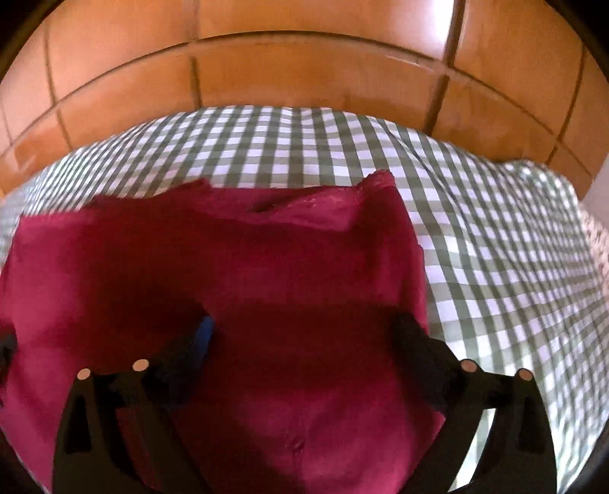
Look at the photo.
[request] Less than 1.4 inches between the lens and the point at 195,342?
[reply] nope
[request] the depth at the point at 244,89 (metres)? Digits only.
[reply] 0.287
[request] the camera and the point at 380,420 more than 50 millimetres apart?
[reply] yep
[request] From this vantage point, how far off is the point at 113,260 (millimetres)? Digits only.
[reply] 108
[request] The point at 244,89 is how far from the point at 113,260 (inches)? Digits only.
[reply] 12.7
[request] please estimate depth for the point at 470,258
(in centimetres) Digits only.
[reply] 16.0
